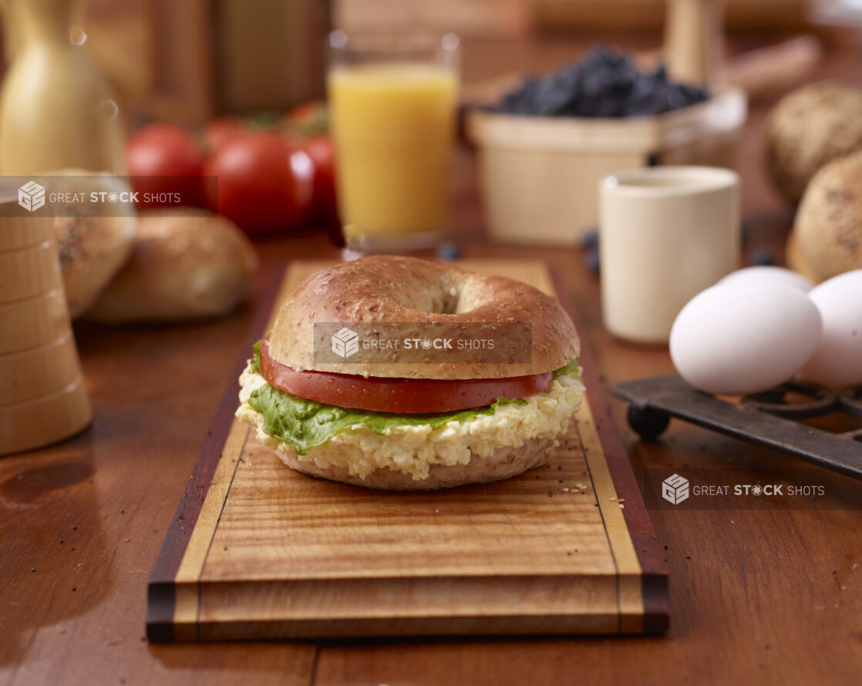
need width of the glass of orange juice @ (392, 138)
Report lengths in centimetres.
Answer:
roughly 7.4 cm
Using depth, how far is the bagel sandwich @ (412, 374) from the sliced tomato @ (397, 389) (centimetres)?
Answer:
Looks like 0.7 cm.
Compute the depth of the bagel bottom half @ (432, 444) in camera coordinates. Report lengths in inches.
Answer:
It's about 19.7 in away.
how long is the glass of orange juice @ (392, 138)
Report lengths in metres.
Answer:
I'd guess 0.133 m.
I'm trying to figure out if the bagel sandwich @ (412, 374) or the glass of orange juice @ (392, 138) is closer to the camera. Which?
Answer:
The bagel sandwich.
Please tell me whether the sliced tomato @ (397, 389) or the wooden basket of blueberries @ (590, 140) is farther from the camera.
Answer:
Farther: the wooden basket of blueberries
